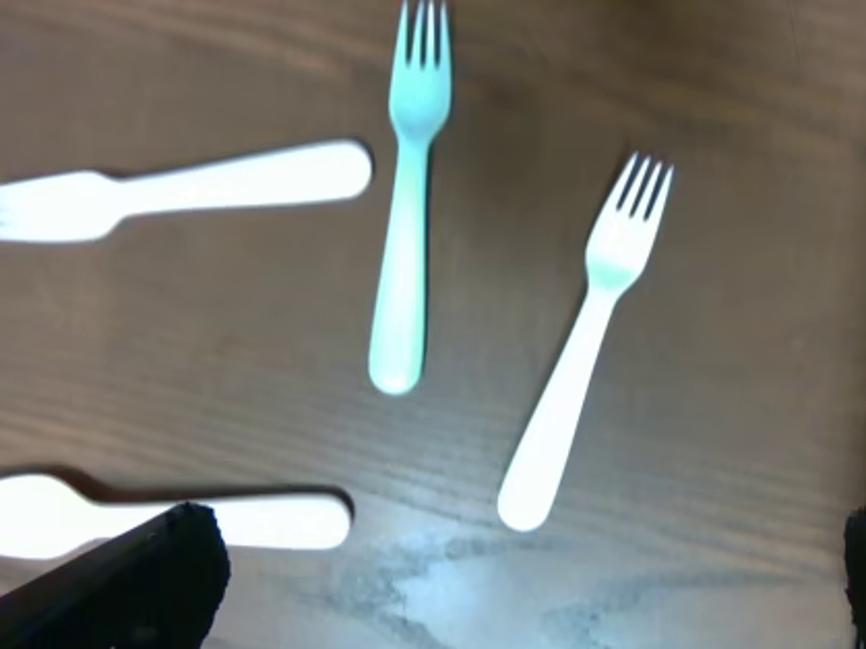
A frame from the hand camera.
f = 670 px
**Would the fork seen at <627, 228> have to move leftward in the image to sit directly above or below the white utensil seen at <65, 207>? Format: JSON**
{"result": "yes"}

**If I nudge the white utensil seen at <65, 207> horizontally to decrease its separation from the gripper, does it move left or right? Format: JSON**
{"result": "right"}

**If you ran np.fliplr on the photo, which side would the fork seen at <627, 228> appear on, right or left? Format: JSON**
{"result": "left"}

